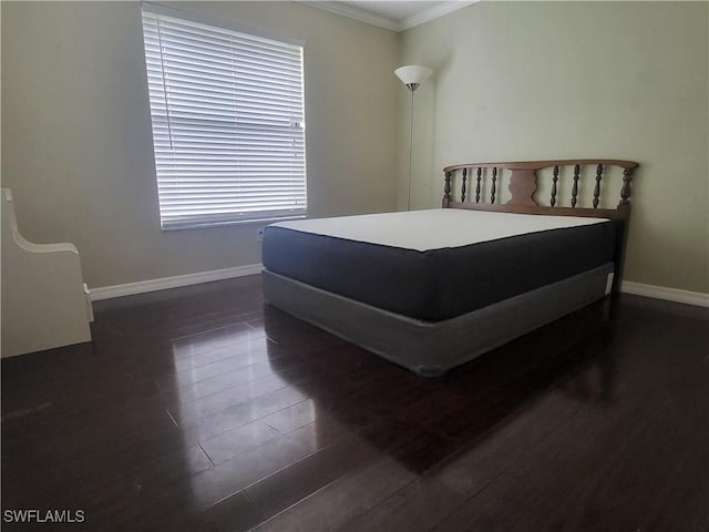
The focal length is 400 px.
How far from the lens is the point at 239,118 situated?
10.5 ft

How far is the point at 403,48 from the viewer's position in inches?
161

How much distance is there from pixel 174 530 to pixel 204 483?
0.49 ft

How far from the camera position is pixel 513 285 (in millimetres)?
1878

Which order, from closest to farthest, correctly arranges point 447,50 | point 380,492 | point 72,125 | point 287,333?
point 380,492, point 287,333, point 72,125, point 447,50

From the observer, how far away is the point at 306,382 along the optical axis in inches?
63.5

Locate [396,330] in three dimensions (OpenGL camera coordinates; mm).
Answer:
(177, -276, -1692)

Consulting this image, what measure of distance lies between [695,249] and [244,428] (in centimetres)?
289

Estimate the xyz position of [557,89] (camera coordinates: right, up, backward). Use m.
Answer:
(1.54, 1.34, -3.02)

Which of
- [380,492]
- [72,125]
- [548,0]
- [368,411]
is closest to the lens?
[380,492]

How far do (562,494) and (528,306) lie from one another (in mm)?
1106

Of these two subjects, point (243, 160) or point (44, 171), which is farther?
point (243, 160)

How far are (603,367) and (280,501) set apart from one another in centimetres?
147

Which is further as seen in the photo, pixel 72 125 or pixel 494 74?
pixel 494 74

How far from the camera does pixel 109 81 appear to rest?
2.60 m

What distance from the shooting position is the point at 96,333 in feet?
7.05

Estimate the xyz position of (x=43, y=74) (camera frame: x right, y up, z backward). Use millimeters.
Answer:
(-1874, 1152, -2396)

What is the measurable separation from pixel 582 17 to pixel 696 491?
3.03 metres

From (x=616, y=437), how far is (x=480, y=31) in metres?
3.36

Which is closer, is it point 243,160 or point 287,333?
point 287,333

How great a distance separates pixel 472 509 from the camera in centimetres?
98

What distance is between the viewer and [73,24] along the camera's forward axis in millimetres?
2447

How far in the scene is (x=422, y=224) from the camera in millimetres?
2494
